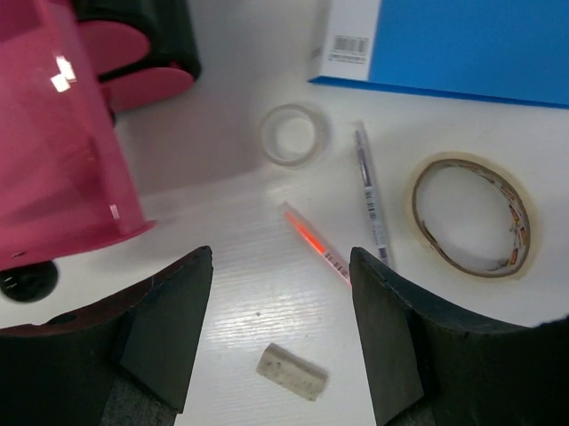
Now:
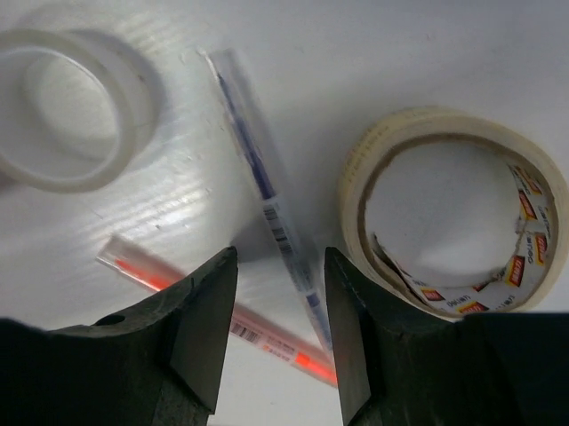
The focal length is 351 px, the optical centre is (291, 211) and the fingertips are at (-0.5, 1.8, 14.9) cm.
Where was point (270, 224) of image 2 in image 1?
[367, 200]
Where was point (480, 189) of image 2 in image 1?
[485, 202]
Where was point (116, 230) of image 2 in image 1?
[287, 198]
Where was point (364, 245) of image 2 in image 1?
[415, 214]
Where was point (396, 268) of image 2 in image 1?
[433, 236]
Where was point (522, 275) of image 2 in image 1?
[516, 258]
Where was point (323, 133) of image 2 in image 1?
[398, 160]
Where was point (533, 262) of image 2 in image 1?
[521, 247]
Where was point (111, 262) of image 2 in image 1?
[282, 212]
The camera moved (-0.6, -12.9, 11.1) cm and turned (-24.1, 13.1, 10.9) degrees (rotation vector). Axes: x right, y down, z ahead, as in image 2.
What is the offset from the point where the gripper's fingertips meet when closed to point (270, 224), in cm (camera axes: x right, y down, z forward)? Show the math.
Same point in image 1: (367, 200)
Lens distortion: small
Without the rotation = (367, 200) rotated by (24.1, -13.1, -10.9) degrees = (270, 35)
Parallax in y = 35 - 224 = -189 px
Pixels from centre = 35 - 211 = -176 px
Depth = (focal length * move down - pixels from centre * move ahead) / parallax = (351 * (-12.9) - (-176) * 11.1) / (-189) = (-4527.9 - (-1953.6)) / (-189) = -2574.3 / (-189) = 13.6 cm
Right of the camera = (x - centre x) * depth / focal length = (270 - 291) * 13.6 / 351 = -0.8 cm
Down from the camera = (y - centre y) * depth / focal length = (224 - 211) * 13.6 / 351 = 0.5 cm
From the fingertips = (right, down, depth) - fingertips = (-0.8, 0.5, 13.6) - (-0.5, 1.8, 14.9) = (-0.3, -1.3, -1.3) cm
Between the fingers? maybe
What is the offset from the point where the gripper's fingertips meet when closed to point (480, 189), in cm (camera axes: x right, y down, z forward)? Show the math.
Same point in image 1: (485, 202)
Lens distortion: small
Without the rotation = (485, 202) rotated by (24.1, -13.1, -10.9) degrees = (387, 20)
Parallax in y = 20 - 189 = -169 px
Pixels from centre = 20 - 211 = -191 px
Depth = (focal length * move down - pixels from centre * move ahead) / parallax = (351 * (-12.9) - (-191) * 11.1) / (-169) = (-4527.9 - (-2120.1)) / (-169) = -2407.8 / (-169) = 14.2 cm
Right of the camera = (x - centre x) * depth / focal length = (480 - 291) * 14.2 / 351 = 7.6 cm
Down from the camera = (y - centre y) * depth / focal length = (189 - 211) * 14.2 / 351 = -0.9 cm
From the fingertips = (right, down, depth) - fingertips = (7.6, -0.9, 14.2) - (-0.5, 1.8, 14.9) = (8.1, -2.7, -0.7) cm
Between the fingers? no
